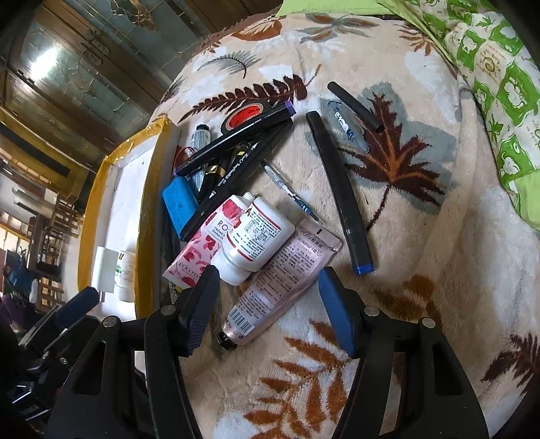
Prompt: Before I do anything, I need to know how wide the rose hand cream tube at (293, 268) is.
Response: Approx. 3.3 cm.

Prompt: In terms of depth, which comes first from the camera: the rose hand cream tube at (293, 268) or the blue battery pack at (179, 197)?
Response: The rose hand cream tube.

